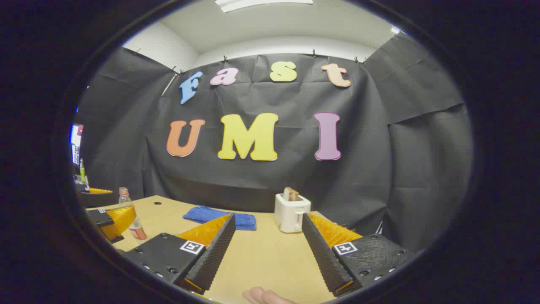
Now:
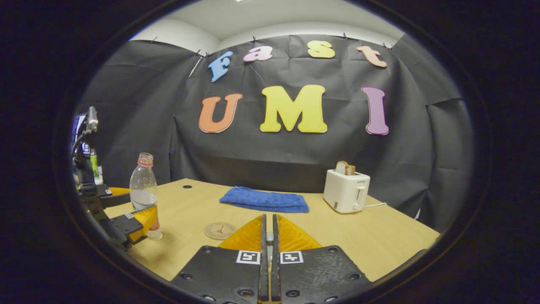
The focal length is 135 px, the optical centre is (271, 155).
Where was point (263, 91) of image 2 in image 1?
[222, 119]
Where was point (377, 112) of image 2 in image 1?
[329, 138]
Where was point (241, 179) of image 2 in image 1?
[202, 199]
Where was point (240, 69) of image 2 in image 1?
[206, 92]
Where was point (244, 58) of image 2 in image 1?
[210, 81]
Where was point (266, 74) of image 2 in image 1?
[227, 101]
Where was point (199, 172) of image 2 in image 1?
[168, 190]
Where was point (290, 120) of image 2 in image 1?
[244, 149]
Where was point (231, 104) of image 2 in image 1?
[194, 130]
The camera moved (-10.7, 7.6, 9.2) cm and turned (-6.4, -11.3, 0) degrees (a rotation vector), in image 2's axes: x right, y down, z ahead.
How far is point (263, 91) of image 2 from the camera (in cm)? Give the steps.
Match in image 1: (222, 119)
Lens distortion: too large to triangulate
Depth by eye ≈ 73.7 cm
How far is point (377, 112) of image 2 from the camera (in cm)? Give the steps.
Match in image 1: (329, 138)
Lens distortion: too large to triangulate
Depth by eye ≈ 49.9 cm
